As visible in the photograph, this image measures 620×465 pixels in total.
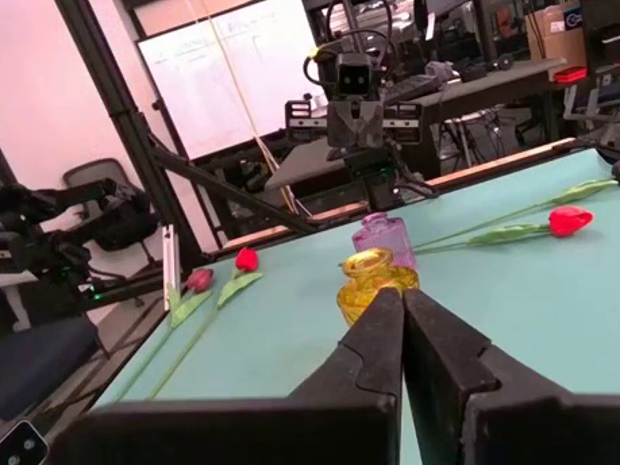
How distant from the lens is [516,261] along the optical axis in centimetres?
47.1

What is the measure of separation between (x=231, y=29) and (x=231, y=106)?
51.5 cm

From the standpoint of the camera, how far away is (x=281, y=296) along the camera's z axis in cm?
60.8

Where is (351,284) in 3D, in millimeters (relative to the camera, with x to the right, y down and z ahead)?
(36, 44, 370)

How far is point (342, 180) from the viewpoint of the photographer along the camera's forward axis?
1.126 meters

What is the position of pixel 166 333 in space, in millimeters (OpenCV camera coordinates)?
(-194, 139, 632)

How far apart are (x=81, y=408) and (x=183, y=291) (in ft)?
0.906

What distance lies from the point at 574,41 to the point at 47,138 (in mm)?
3330

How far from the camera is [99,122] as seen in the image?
11.344ft

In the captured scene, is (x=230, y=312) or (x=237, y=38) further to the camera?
(x=237, y=38)

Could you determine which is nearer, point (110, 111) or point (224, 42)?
point (110, 111)

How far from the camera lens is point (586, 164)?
63.9 centimetres

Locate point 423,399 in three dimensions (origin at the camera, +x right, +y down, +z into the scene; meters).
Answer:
(0.022, 0.032, 0.081)

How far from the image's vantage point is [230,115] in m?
3.263

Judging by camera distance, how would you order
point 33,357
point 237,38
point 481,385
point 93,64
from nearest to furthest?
1. point 481,385
2. point 93,64
3. point 33,357
4. point 237,38

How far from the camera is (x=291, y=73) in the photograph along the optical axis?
3.153m

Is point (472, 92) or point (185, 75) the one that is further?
point (185, 75)

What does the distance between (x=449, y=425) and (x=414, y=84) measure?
119.6 centimetres

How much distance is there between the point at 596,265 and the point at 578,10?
7.331ft

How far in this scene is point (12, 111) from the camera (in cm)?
305.5

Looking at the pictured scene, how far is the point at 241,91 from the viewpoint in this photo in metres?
3.199

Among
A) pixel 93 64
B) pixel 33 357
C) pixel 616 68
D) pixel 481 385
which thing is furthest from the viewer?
pixel 616 68

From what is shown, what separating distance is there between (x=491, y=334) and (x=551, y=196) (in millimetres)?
312
